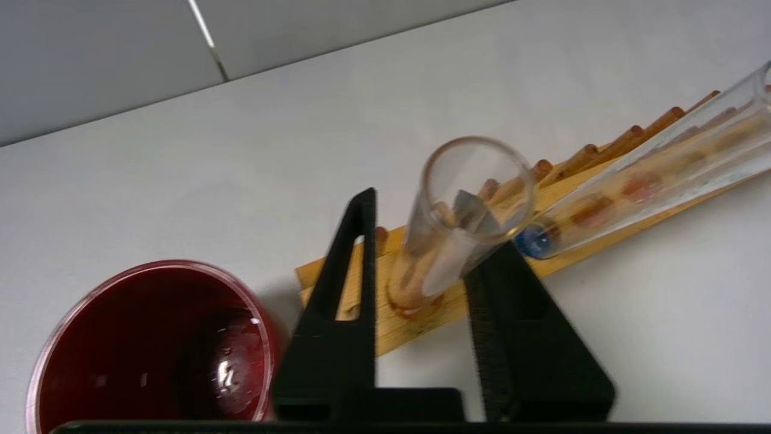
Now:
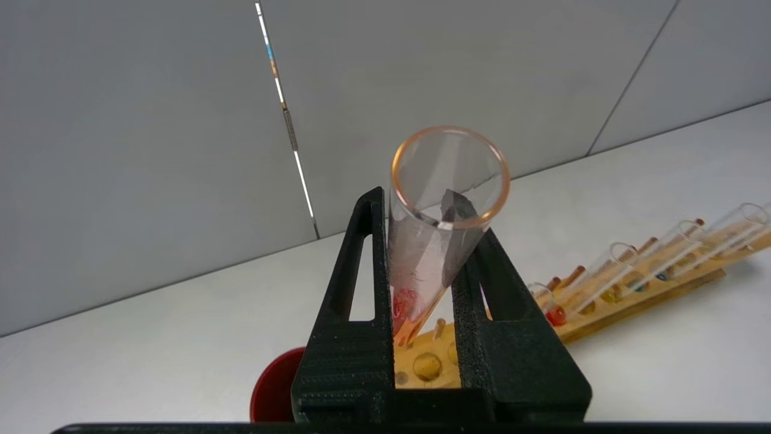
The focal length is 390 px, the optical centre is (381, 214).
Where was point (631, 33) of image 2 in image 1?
out of view
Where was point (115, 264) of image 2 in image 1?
out of view
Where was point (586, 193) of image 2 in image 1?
[639, 19]
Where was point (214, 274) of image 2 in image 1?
[43, 142]
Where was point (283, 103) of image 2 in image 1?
out of view
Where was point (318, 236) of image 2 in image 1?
[225, 78]
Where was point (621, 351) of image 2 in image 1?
[687, 245]
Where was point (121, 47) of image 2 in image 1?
out of view
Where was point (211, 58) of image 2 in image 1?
out of view
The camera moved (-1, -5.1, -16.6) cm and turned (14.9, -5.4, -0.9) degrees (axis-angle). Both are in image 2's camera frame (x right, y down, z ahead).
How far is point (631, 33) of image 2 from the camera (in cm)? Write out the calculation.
In image 1: out of view, so can't triangulate
Depth by eye: about 40.1 cm
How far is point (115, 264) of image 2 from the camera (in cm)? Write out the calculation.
In image 1: out of view, so can't triangulate
Depth by eye: about 40.0 cm
